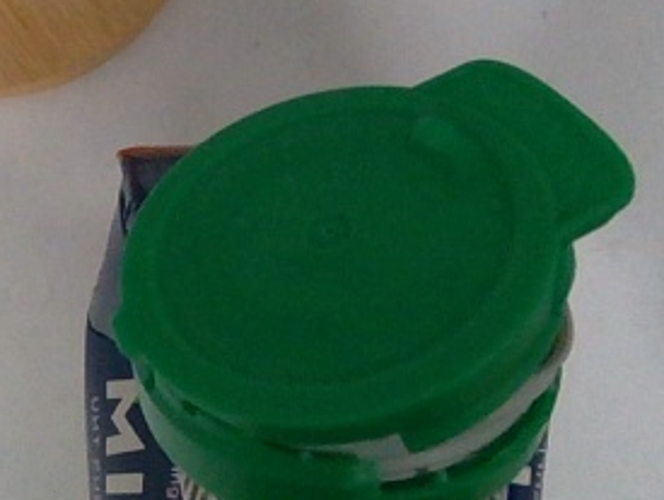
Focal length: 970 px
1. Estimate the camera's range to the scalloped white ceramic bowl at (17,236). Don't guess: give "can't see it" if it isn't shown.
can't see it
2. Point to a green cap. Don't guess: give "can't see it" if it isn't shown.
(358,254)
3. Of the point at (476,22) and the point at (211,170), which is a longer way from the camera?
The point at (476,22).
